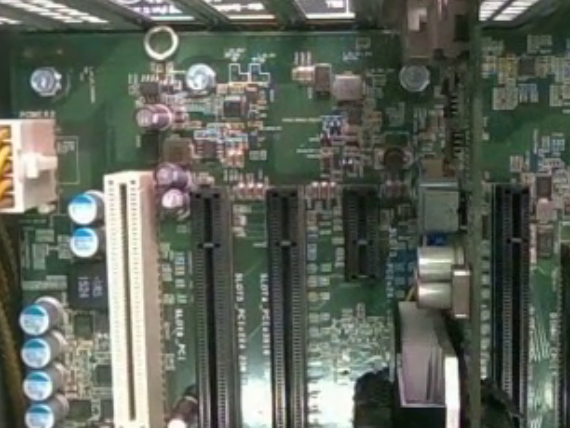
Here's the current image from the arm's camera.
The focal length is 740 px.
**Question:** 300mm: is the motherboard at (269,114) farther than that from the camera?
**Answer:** No.

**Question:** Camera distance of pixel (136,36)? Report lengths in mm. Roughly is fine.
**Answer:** Roughly 205mm.

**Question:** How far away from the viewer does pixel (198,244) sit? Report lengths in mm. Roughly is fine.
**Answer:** Roughly 207mm.

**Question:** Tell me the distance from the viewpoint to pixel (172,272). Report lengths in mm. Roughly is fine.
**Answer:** Roughly 210mm.

